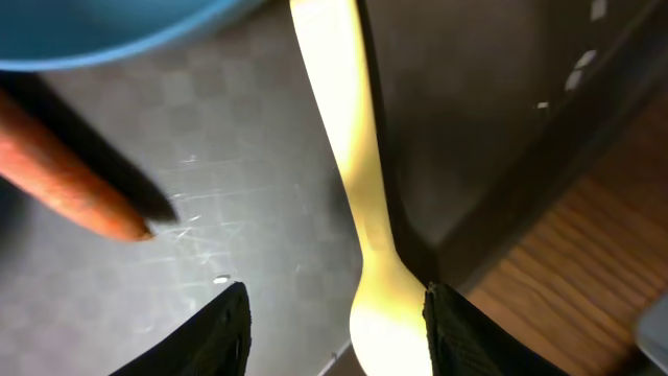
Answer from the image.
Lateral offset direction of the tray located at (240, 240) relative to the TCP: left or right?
left
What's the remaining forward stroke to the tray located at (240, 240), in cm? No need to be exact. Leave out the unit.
4
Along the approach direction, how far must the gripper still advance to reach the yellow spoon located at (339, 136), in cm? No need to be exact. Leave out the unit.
5
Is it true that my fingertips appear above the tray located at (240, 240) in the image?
no
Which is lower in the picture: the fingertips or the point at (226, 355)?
the point at (226, 355)
